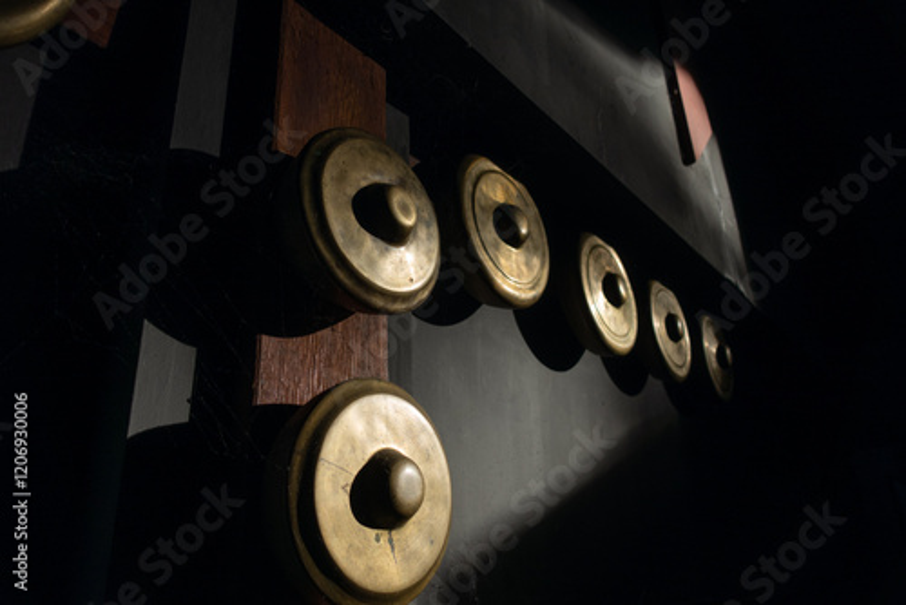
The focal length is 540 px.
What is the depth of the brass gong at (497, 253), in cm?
102.5
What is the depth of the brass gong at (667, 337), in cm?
158.8
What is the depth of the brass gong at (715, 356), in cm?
196.4
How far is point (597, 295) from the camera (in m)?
1.296
